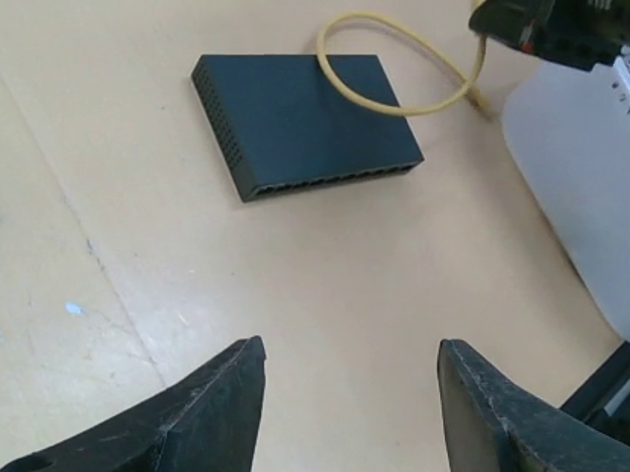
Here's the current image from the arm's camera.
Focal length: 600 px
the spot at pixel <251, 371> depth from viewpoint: 13.4 centimeters.
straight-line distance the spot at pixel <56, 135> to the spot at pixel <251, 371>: 27.9 centimeters.
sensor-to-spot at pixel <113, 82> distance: 39.5 centimeters.
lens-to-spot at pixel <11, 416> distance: 29.3 centimeters.
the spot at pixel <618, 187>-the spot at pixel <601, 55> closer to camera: The spot at pixel <601, 55>.
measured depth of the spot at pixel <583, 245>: 53.5 centimeters.
